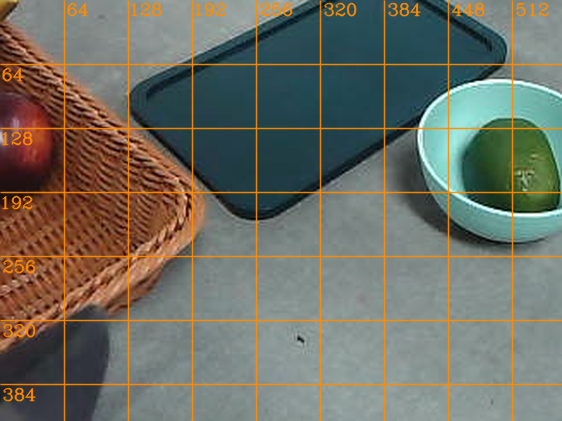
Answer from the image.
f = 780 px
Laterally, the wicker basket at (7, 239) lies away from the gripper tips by 23.7 cm left.
